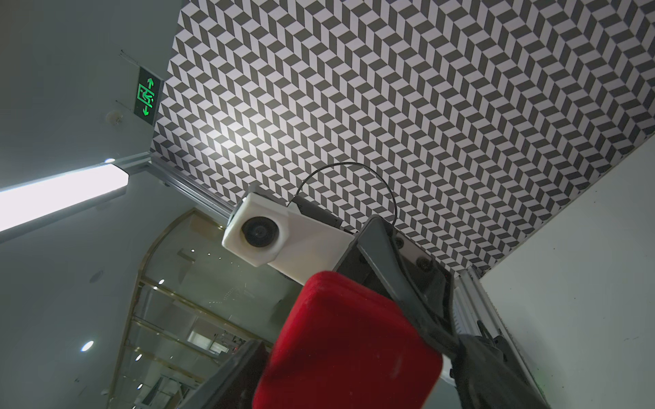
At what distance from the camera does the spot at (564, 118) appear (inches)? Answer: Maybe 17.9 in.
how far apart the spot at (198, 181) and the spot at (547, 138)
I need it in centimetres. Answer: About 84.5 cm.
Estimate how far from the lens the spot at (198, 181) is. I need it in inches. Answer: 25.0 in.
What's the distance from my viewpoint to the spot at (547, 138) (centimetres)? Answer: Roughly 47.4 cm.
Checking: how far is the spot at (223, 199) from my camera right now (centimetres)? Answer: I'd say 65.0 cm.
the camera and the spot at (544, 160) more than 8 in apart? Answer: Yes.
